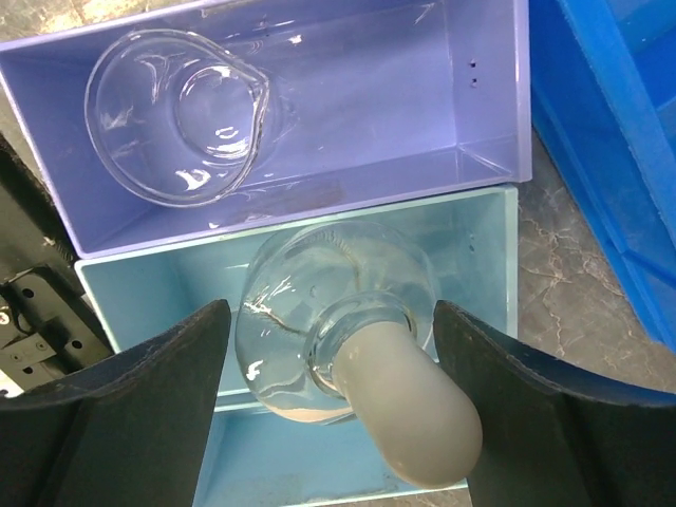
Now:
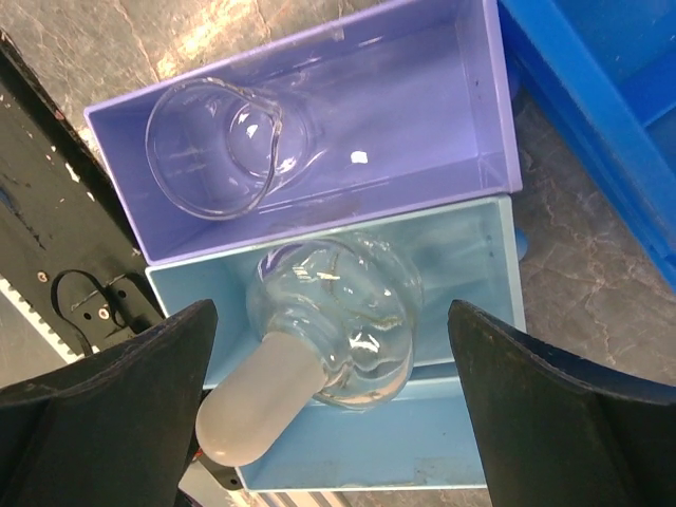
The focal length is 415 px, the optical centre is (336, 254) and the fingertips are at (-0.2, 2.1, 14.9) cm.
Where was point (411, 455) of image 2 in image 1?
[379, 463]
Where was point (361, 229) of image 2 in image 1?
[358, 218]
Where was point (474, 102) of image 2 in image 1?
[461, 88]
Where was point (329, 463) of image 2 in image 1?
[291, 476]
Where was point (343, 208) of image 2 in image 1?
[325, 195]
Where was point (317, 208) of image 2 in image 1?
[288, 194]
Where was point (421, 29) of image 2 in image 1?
[409, 2]
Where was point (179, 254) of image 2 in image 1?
[121, 245]
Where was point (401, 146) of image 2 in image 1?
[378, 130]
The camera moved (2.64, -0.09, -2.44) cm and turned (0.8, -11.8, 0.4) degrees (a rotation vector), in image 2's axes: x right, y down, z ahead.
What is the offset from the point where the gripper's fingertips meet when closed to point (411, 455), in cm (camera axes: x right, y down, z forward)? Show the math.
In image 1: (379, 463)
Lens distortion: small
Without the rotation = (379, 463) rotated by (-0.8, 11.8, -0.4) degrees = (471, 479)
Parallax in x = 471 - 411 = 60 px
Pixels from centre = 471 - 336 = 135 px
Depth = (focal length * move right - pixels from centre * move ahead) / parallax = (415 * 2.64 - 135 * (-2.44)) / 60 = (1095.6 - (-329.4)) / 60 = 1425 / 60 = 23.8 cm
Right of the camera: about 4.4 cm
Down from the camera: about 11.7 cm
Offset = (right, down, depth) - fingertips = (4.4, 11.7, 23.8) - (-0.2, 2.1, 14.9) = (4.6, 9.6, 8.9) cm
Would the fingertips close on that exact spot? no
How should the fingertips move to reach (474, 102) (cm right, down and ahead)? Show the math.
In image 1: (461, 88)
Lens distortion: small
Without the rotation = (461, 88) rotated by (-0.8, 11.8, -0.4) degrees = (560, 79)
Parallax in x = 560 - 474 = 86 px
Pixels from centre = 560 - 336 = 224 px
Depth = (focal length * move right - pixels from centre * move ahead) / parallax = (415 * 2.64 - 224 * (-2.44)) / 86 = (1095.6 - (-546.56)) / 86 = 1642.16 / 86 = 19.1 cm
Right of the camera = (x - centre x) * depth / focal length = (474 - 336) * 19.1 / 415 = 6.4 cm
Down from the camera = (y - centre y) * depth / focal length = (102 - 254) * 19.1 / 415 = -7.0 cm
Offset = (right, down, depth) - fingertips = (6.4, -7.0, 19.1) - (-0.2, 2.1, 14.9) = (6.6, -9.1, 4.2) cm
Would the fingertips close on that exact spot? no
